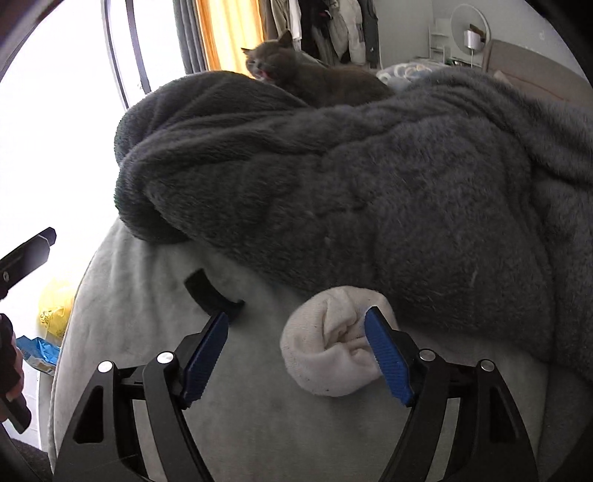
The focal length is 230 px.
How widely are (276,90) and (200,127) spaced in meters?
0.138

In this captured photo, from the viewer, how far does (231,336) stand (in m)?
0.150

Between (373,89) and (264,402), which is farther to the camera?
(373,89)

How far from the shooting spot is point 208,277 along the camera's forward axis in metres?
0.190

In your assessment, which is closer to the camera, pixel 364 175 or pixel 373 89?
pixel 364 175

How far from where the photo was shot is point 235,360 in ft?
0.450

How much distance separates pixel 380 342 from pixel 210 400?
4.41 inches

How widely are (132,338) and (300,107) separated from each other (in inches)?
12.28

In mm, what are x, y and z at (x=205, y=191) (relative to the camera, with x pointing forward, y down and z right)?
(133, -37, -57)

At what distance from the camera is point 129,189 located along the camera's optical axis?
0.139m

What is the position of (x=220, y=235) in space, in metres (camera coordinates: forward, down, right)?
(0.135, -0.009, -0.047)

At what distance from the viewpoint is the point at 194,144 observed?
132 mm

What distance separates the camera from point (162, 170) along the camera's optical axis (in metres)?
0.131

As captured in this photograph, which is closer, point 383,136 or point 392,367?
point 392,367

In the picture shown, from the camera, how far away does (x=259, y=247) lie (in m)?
0.133

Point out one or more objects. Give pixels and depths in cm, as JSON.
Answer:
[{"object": "heaped grey blanket", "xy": [371, 185], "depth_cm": 13.5}, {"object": "bed", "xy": [122, 297], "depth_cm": 17.4}, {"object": "white sock ball", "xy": [330, 352], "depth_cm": 9.5}]

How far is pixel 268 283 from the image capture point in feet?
0.593

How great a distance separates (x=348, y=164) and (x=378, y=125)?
0.175ft
